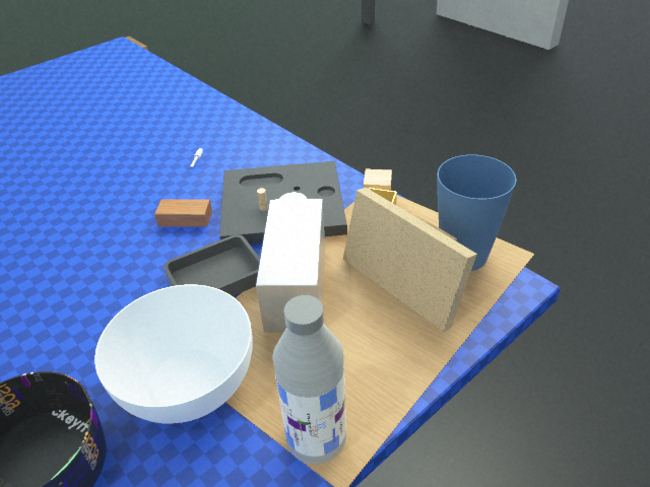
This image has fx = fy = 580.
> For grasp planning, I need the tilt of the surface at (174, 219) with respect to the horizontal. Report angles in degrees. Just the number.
88
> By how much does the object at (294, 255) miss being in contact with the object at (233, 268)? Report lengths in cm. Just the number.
0.7
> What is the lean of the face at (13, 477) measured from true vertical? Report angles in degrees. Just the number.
90
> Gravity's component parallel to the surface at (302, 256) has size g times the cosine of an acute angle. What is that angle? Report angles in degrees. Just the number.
90
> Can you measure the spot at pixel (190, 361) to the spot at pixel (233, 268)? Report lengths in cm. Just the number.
14.7
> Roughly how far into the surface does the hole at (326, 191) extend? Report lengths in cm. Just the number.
0.7
